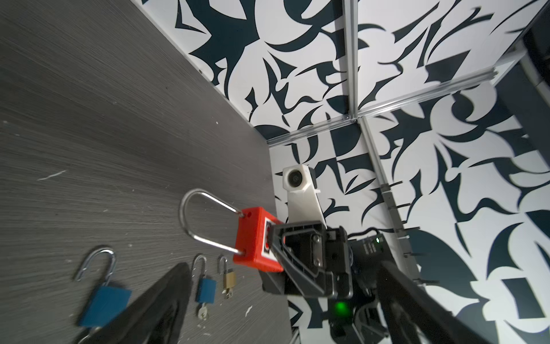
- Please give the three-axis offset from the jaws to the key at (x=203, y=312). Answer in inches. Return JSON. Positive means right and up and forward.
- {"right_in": -5.3, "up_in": -11.2, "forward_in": 5.3}
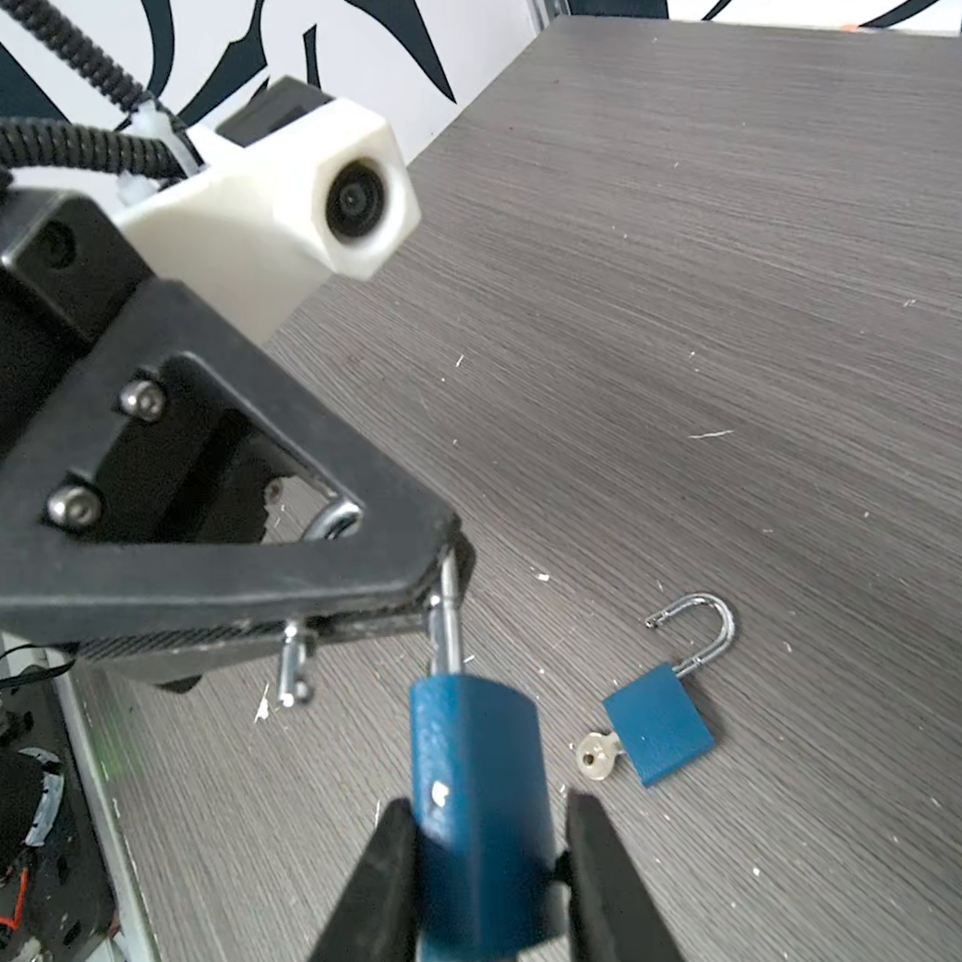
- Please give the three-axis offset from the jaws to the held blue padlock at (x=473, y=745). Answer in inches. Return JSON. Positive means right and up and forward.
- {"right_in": -0.1, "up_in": 0.8, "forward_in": -0.1}
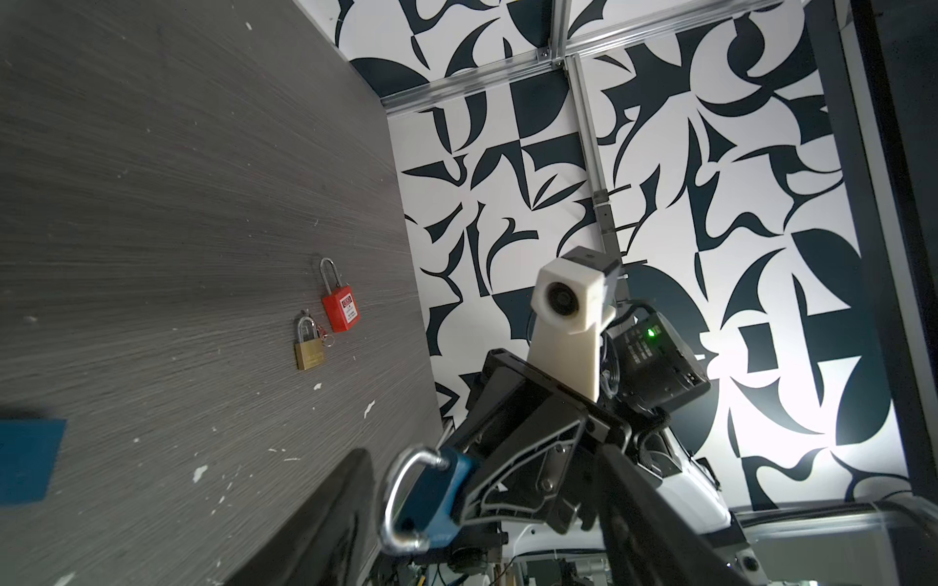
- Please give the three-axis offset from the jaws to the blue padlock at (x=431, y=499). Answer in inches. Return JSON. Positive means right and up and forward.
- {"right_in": -0.7, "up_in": -1.8, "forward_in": 0.8}
